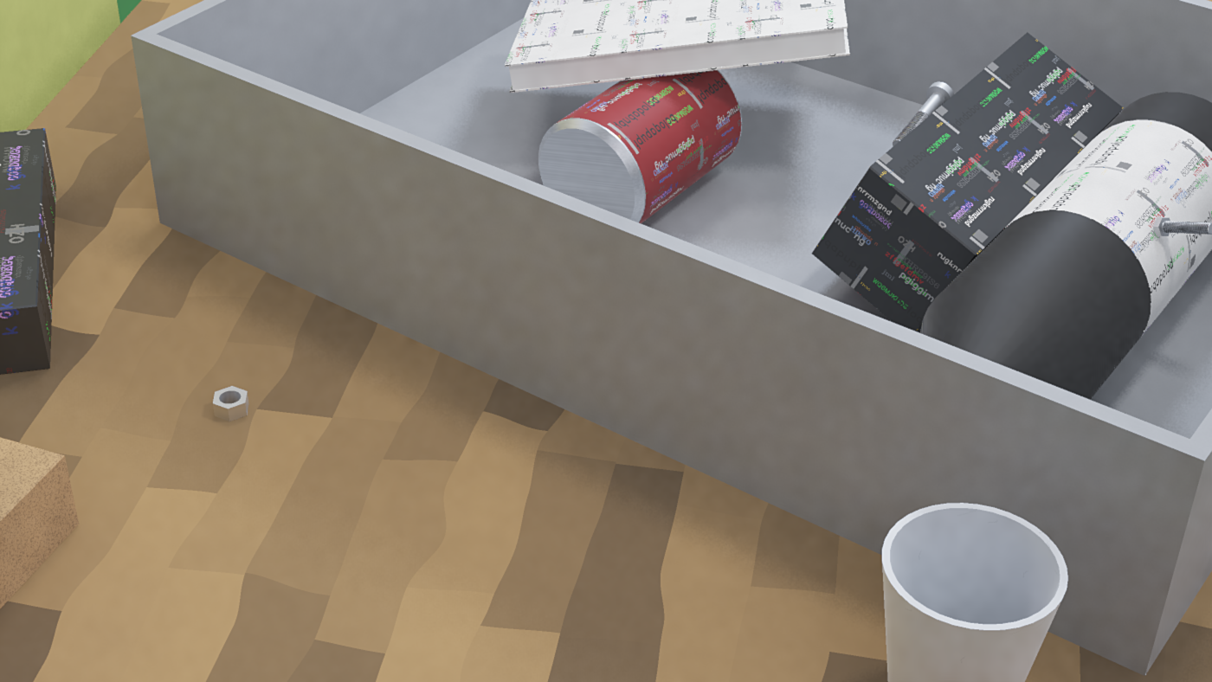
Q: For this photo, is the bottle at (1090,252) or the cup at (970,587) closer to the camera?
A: the cup
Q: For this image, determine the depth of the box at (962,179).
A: 94.0 centimeters
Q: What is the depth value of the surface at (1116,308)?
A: 86.5 centimeters
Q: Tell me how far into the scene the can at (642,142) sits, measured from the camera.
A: 99.5 centimeters
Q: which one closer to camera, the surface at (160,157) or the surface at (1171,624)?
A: the surface at (1171,624)
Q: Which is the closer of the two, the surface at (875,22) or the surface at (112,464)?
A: the surface at (112,464)
